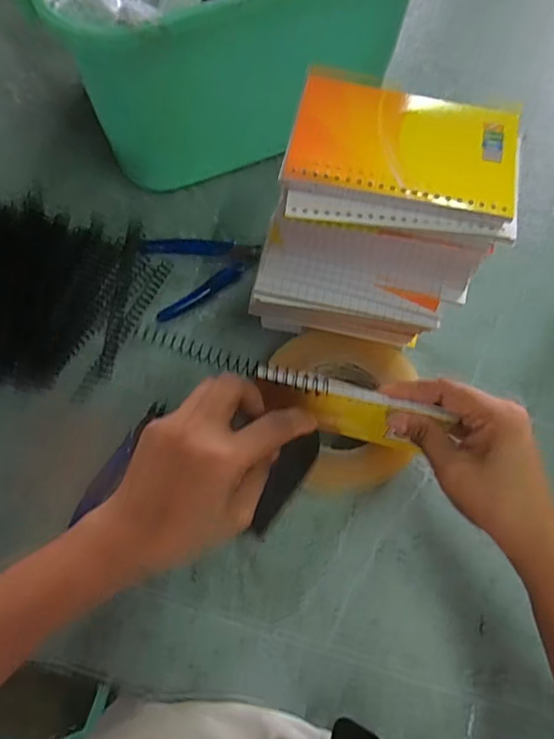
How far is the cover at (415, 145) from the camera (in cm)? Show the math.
Endpoints: (293, 124), (516, 166)
Real size ≈ 13.4 cm
Size in the image = √((516 - 293)² + (166 - 124)²) = 227 px
Focal length ≈ 520 px
Depth = focal length · real size / size in the image = 520 · 13.4 / 227 = 30.7 cm
